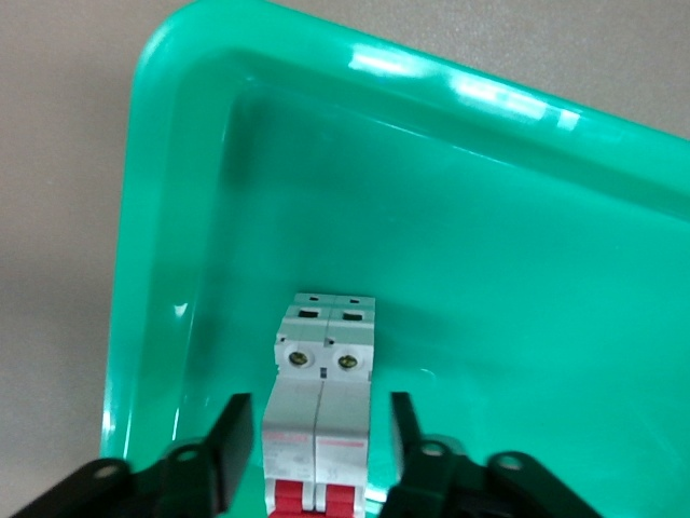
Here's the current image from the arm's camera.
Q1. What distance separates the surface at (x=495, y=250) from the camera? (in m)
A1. 0.171 meters

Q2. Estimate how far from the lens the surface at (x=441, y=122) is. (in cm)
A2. 14.5 centimeters

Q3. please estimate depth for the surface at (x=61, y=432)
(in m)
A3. 0.233 meters

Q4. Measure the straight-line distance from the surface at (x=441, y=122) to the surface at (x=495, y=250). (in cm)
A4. 5.8 centimeters

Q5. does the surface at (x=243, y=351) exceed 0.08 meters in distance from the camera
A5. Yes

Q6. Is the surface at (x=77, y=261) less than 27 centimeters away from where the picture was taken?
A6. Yes

